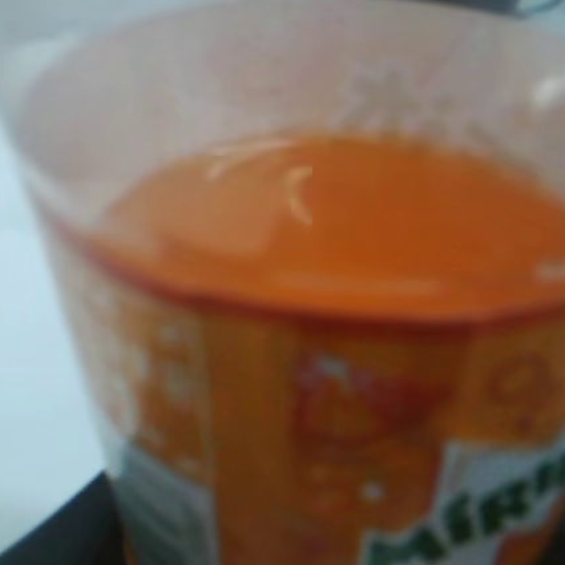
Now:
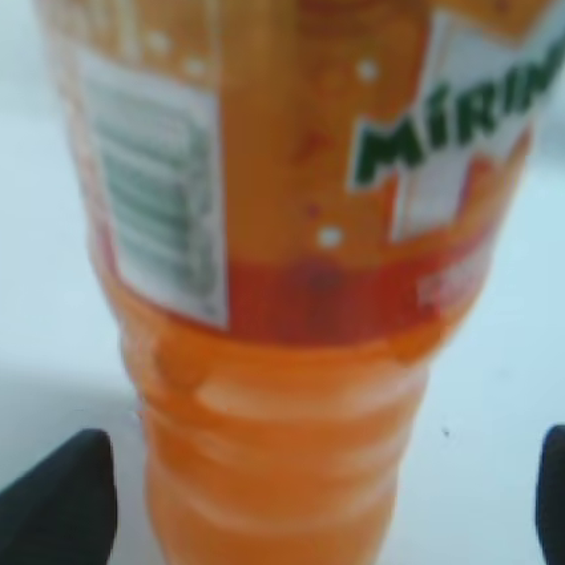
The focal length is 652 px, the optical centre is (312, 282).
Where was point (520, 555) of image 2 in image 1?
out of view
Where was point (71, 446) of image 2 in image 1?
on the gripper
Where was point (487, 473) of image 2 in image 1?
out of view
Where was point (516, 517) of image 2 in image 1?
out of view
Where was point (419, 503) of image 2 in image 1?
out of view
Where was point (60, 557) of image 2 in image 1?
on the gripper
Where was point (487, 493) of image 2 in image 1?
out of view
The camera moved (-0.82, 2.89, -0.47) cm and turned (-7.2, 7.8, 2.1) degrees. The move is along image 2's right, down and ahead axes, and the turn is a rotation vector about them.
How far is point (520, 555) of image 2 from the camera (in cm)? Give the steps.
In image 1: out of view, so can't triangulate
Depth by eye ≈ 17.4 cm
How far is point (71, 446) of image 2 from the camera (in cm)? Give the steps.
In image 1: it moves with the camera, so can't triangulate
Depth by eye ≈ 10.9 cm
